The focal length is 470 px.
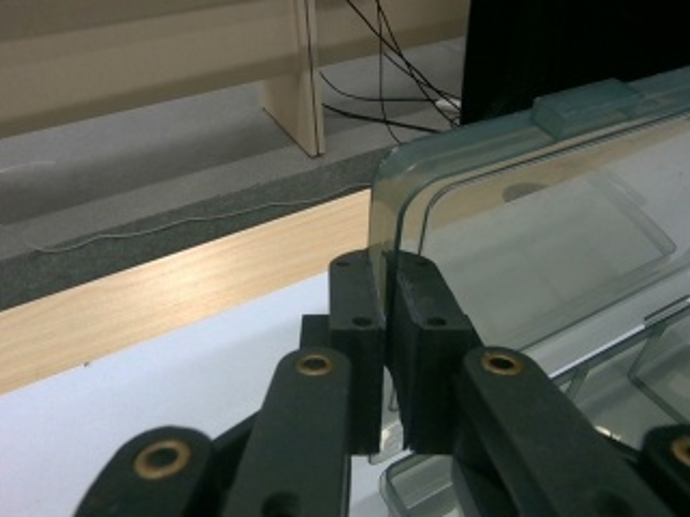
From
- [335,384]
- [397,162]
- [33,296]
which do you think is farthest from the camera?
[33,296]

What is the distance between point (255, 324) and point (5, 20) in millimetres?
1303

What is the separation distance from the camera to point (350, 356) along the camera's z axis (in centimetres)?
7.9

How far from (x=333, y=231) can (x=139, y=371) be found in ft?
0.589

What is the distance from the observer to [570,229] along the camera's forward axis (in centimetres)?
16.8

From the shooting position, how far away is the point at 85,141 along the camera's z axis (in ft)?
6.390

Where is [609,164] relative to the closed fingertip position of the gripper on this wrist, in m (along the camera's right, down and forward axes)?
(0.075, -0.037, 0.035)

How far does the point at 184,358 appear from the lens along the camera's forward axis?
0.849 ft

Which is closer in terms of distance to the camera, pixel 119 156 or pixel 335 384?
pixel 335 384

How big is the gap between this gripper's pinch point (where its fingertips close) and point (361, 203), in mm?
294

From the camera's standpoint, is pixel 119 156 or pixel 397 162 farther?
pixel 119 156

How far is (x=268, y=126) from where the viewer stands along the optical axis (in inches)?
79.11

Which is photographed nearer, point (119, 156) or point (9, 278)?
point (9, 278)

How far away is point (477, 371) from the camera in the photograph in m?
0.069

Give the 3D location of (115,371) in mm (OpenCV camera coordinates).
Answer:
(-126, 62, 254)

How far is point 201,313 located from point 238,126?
6.068 ft

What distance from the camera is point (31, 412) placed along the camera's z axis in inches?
9.29

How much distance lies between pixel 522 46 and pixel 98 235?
1.318m

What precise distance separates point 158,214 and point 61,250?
303mm

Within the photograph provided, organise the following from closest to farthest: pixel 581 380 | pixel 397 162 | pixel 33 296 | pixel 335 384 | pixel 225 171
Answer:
pixel 335 384 < pixel 397 162 < pixel 581 380 < pixel 33 296 < pixel 225 171

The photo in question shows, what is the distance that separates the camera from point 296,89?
1.673 metres

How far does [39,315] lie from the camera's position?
0.316 meters

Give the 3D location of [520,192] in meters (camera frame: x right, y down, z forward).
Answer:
(0.048, -0.018, 0.128)

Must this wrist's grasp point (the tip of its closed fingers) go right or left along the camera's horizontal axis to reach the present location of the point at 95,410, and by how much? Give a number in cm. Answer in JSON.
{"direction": "left", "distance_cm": 13.5}

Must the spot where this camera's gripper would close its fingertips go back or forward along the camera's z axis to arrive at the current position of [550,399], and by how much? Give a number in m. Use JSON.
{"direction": "back", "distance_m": 0.051}

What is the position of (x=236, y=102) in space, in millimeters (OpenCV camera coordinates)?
(-516, -740, 2207)
